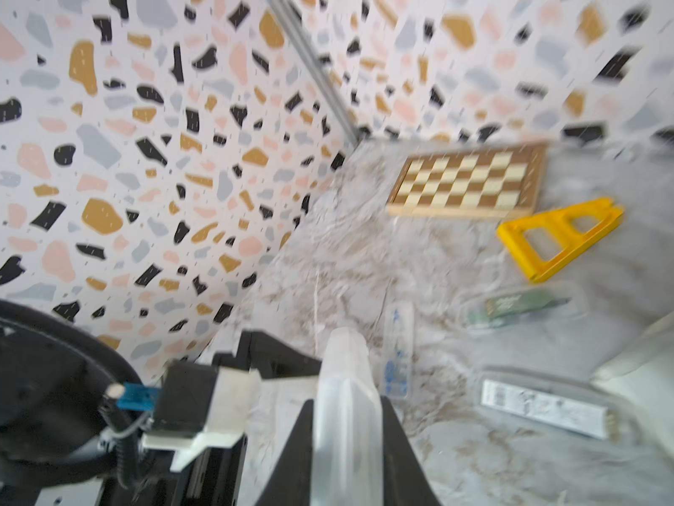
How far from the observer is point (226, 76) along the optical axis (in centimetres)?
60.2

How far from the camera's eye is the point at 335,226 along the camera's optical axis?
0.64 m

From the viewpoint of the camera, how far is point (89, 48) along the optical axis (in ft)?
1.58

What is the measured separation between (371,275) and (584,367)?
30.5 cm

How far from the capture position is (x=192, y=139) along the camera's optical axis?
600 millimetres

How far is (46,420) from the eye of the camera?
0.16m

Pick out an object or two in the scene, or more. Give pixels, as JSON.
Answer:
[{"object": "clear plastic compass-set case", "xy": [344, 372]}]

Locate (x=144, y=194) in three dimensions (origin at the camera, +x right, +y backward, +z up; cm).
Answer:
(-38.5, -58.1, 11.0)

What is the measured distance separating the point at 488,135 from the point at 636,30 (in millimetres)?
239

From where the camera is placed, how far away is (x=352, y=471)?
0.07 metres

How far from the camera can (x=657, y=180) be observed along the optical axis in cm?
33.7

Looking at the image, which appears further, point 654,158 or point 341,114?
point 341,114

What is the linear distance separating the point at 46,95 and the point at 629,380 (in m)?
0.83

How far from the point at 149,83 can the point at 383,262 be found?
53.4 centimetres

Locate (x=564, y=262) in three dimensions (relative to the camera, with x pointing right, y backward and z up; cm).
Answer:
(28.4, -34.2, -1.1)

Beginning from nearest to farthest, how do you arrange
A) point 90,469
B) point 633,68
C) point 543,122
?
point 90,469 → point 633,68 → point 543,122

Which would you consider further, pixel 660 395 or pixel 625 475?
pixel 625 475

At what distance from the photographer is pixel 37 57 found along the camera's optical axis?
0.45 meters
